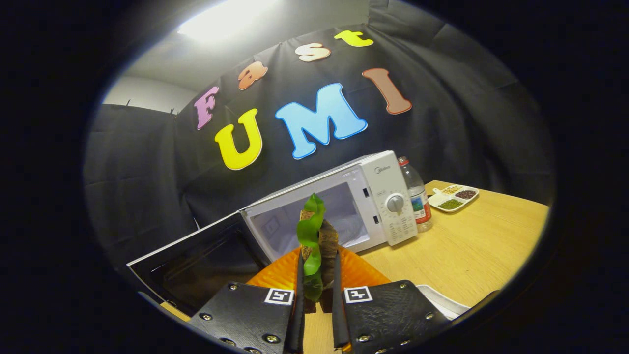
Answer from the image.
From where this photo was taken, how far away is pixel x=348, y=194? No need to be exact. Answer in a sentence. The camera is separated from pixel x=348, y=194 by 34 cm.
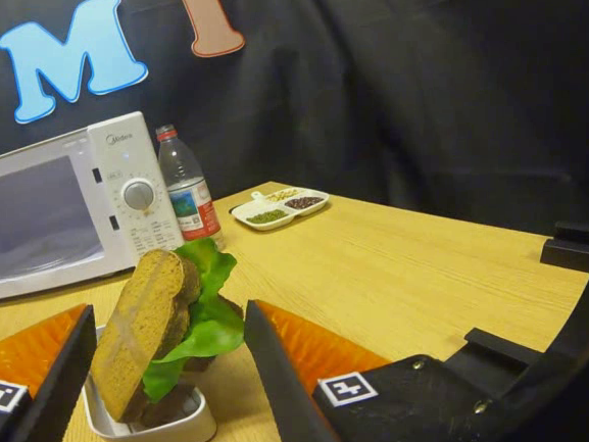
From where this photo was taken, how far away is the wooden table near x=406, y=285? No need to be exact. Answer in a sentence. The camera is separated from the wooden table near x=406, y=285 by 32 cm.
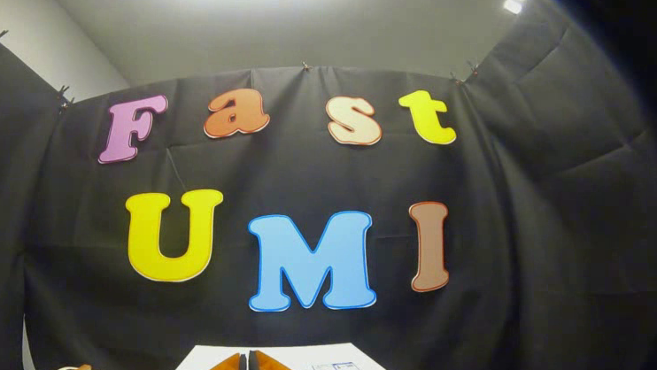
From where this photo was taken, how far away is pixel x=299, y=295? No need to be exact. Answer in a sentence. The camera is separated from pixel x=299, y=295 by 70 cm.
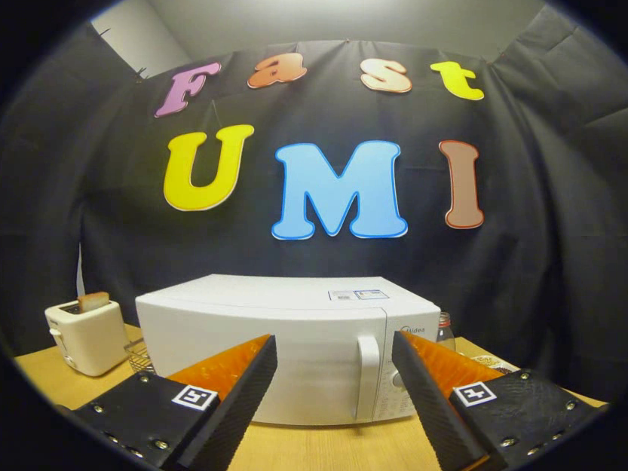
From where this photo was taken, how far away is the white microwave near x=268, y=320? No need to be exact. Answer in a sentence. The camera is separated from the white microwave near x=268, y=320 by 26 cm.
